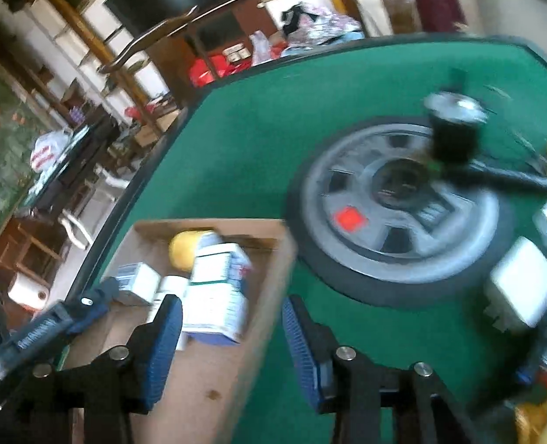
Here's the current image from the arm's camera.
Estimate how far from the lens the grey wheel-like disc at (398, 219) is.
About 0.213m
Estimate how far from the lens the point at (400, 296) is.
About 0.176m
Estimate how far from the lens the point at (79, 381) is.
About 0.054m
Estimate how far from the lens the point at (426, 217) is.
About 0.203m
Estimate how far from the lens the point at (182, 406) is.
About 0.173m
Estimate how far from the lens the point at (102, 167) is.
About 1.675m
